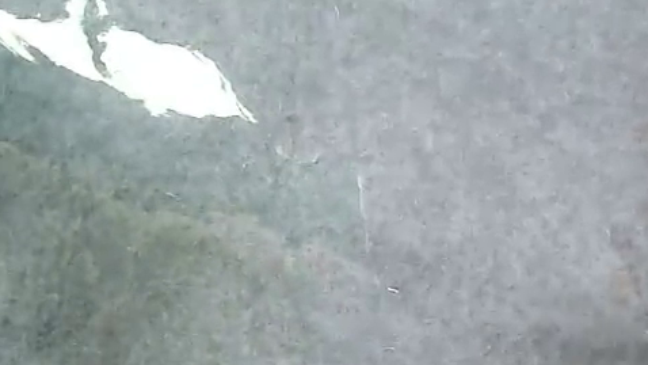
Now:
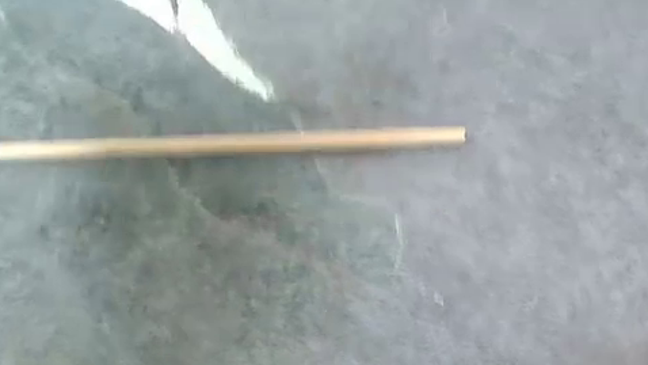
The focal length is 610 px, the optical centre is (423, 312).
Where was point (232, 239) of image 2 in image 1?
[188, 280]
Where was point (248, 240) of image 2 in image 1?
[204, 277]
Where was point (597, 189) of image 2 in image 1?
[526, 138]
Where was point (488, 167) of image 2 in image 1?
[415, 146]
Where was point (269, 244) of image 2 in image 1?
[223, 276]
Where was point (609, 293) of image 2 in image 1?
[561, 237]
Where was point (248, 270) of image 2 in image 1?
[210, 305]
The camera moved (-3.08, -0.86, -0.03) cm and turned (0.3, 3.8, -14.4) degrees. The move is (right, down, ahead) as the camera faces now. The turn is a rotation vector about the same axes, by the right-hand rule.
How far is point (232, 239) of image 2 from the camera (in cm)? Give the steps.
In image 1: (188, 280)
Lens distortion: small
With the camera's turn undone = (188, 280) rotated by (-0.3, -3.8, 14.4) degrees = (156, 218)
Disparity in x = 156 - 232 = -76 px
Pixels from centre = 156 - 423 = -267 px
Depth = (focal length × move right - pixels from centre × move ahead) / disparity = (610 × (-3.08) - (-267) × (-0.03)) / (-76) = (-1878.8 - 8.01) / (-76) = -1886.81 / (-76) = 24.8 cm
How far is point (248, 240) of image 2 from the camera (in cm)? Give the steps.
In image 1: (204, 277)
Lens distortion: small
With the camera's turn undone = (204, 277) rotated by (-0.3, -3.8, 14.4) degrees = (173, 219)
Disparity in x = 173 - 248 = -75 px
Pixels from centre = 173 - 423 = -250 px
Depth = (focal length × move right - pixels from centre × move ahead) / disparity = (610 × (-3.08) - (-250) × (-0.03)) / (-75) = (-1878.8 - 7.5) / (-75) = -1886.3 / (-75) = 25.2 cm
